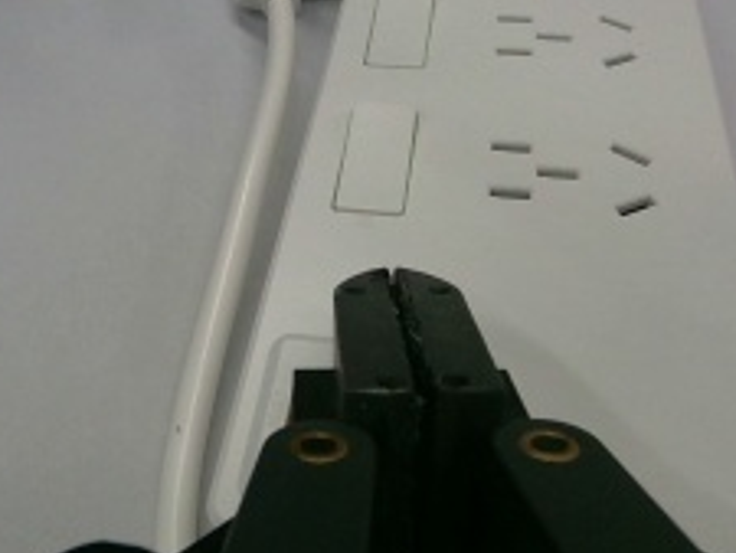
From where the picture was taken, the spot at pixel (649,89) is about 6.1 inches away.
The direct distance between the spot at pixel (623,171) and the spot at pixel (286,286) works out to 2.7 inches.
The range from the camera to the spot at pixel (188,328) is 5.9 inches.
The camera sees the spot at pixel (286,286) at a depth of 5.0 inches.
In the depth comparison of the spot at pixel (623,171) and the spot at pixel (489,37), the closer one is the spot at pixel (623,171).
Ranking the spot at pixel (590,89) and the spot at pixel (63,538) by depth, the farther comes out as the spot at pixel (590,89).
